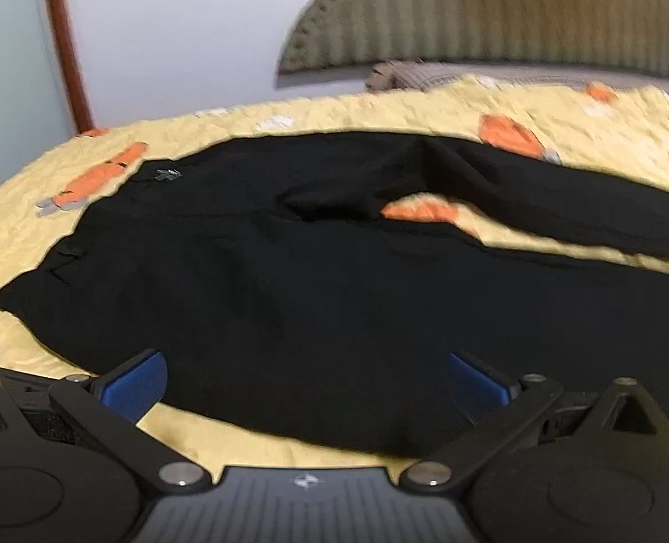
For my depth test, please say which of the spot at (x=302, y=44) and the spot at (x=83, y=399) is the farther object. Tell me briefly.
The spot at (x=302, y=44), by depth.
I'd like the distance from the camera to the spot at (x=405, y=30). Give it in inches. Answer in a sentence.
I'd say 46.3 inches.
Quick one: depth of the spot at (x=208, y=322)? Give it in inches. Answer in a sentence.
It's 9.6 inches away.
What's the depth to the spot at (x=238, y=151)? Give it in inches. Answer in a sentence.
That's 19.0 inches.
I want to know how far the spot at (x=350, y=32) is from the camera. Give it in inches. Tell me briefly.
Around 46.5 inches.
distance from the spot at (x=55, y=80) to the spot at (x=405, y=30)? Give it in inches. Tell me briefly.
Close to 48.3 inches.
